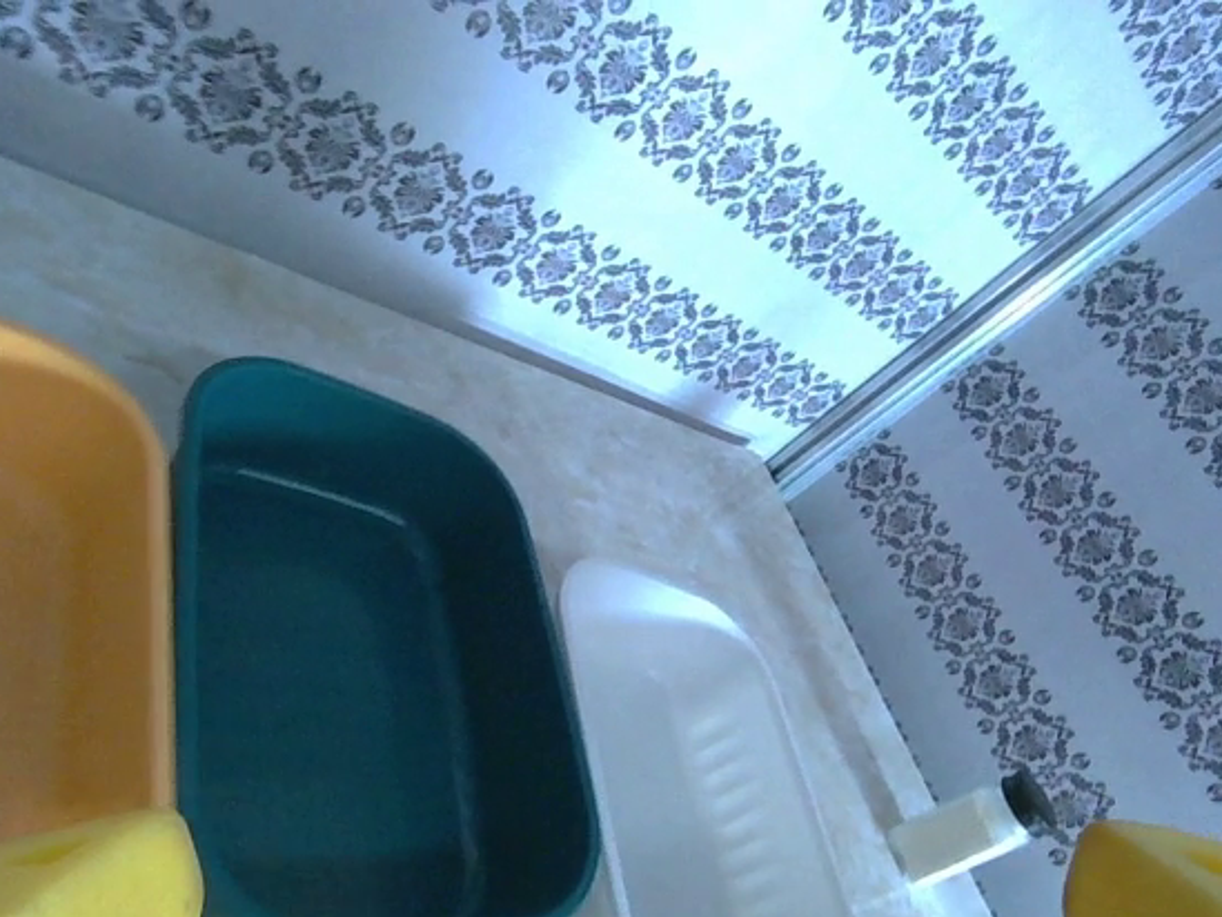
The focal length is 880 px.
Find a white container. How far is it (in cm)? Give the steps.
Position in the image: (982, 824)
Endpoints: (897, 863), (1045, 797)
Apparent size = √((1045 - 897)² + (863 - 797)²) = 162 px
Physical size ≈ 11.2 cm
Depth = focal length · physical size / apparent size = 880 · 11.2 / 162 = 60.8 cm
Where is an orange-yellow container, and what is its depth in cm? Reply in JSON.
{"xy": [47, 477], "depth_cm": 32.0}
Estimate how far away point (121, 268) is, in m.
0.432
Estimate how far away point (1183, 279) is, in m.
0.727
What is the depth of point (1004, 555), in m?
0.795
